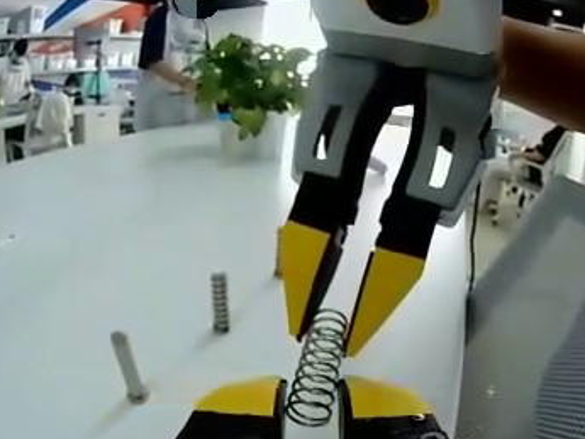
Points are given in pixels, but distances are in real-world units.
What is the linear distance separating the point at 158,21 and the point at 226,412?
1.733m

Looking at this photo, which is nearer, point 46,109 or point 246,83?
point 246,83

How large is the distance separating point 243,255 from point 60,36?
185.74 inches

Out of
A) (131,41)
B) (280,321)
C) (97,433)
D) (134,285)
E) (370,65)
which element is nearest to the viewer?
(370,65)

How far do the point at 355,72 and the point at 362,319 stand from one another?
0.106m

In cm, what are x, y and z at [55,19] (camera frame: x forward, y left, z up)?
(347.2, 325.4, 261.1)

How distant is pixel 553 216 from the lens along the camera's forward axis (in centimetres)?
27.9

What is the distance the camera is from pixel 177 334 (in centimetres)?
28.7

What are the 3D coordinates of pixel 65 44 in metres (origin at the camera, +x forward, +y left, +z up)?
(3.449, 2.901, 2.132)

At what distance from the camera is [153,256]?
0.411 metres

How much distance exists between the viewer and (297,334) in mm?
142

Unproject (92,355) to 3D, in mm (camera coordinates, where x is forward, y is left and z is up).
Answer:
(248, 166, -111)

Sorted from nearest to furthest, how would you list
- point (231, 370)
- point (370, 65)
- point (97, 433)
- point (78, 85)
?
point (370, 65)
point (97, 433)
point (231, 370)
point (78, 85)

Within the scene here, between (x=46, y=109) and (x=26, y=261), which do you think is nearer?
(x=26, y=261)

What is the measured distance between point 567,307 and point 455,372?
0.105m

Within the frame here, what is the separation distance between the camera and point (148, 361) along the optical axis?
0.252 m

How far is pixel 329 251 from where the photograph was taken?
0.142 meters

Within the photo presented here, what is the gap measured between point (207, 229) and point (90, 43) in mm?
4206

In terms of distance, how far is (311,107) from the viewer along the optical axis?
0.154 metres

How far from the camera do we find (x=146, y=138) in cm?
122.3

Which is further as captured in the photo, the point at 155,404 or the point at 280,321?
the point at 280,321

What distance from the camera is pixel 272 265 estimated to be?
16.19 inches

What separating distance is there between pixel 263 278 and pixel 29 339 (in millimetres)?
252
